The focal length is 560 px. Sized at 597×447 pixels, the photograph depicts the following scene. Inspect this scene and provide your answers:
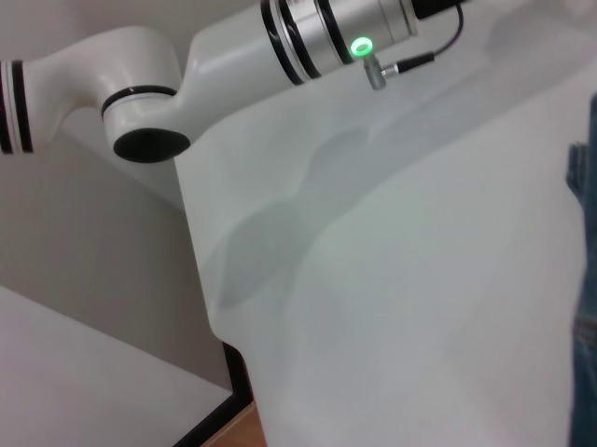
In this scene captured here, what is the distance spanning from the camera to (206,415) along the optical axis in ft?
4.36

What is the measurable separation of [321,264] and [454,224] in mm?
106

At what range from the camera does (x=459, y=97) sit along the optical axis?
434 millimetres

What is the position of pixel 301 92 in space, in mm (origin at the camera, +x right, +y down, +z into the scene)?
(-3, -133, 568)

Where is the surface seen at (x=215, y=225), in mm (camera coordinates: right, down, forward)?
(-87, 1, 549)

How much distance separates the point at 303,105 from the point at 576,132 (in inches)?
10.50

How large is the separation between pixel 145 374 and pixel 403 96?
0.92 meters

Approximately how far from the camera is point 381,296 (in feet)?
1.23

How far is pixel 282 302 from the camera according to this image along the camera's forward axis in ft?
1.41

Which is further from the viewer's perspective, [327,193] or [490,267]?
[327,193]

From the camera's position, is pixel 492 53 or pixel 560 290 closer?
pixel 560 290

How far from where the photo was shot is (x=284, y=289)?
43.7cm

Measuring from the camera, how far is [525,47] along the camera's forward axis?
42.0 cm

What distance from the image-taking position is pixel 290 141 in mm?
536

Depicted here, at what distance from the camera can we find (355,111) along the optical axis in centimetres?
49.9

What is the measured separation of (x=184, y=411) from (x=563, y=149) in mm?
1135

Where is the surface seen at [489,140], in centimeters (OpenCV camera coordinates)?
(12.8, -5.9, 39.5)

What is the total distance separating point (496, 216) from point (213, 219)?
0.954 feet

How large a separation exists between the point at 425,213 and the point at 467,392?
0.437ft

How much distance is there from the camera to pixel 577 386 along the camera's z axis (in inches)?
10.79

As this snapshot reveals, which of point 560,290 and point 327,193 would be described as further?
point 327,193
